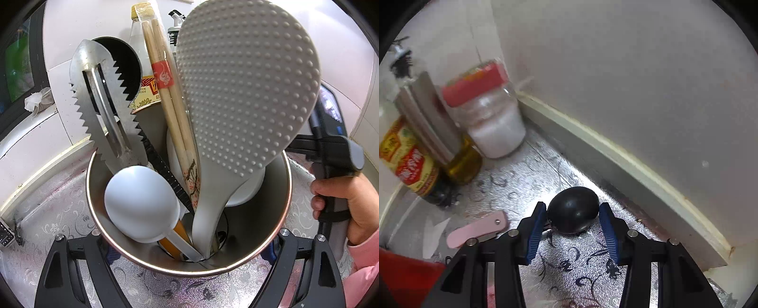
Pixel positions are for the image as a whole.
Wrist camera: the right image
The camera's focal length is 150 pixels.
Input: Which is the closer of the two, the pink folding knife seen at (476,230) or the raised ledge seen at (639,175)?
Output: the raised ledge
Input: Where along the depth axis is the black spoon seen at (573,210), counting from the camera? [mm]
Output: approximately 114 millimetres
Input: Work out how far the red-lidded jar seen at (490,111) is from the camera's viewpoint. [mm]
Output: approximately 147 millimetres
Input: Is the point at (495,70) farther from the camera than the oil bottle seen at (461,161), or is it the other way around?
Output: the oil bottle seen at (461,161)
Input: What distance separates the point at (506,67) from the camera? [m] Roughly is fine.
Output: approximately 0.19 metres
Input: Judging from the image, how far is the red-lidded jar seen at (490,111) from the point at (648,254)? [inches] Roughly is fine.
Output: approximately 8 inches
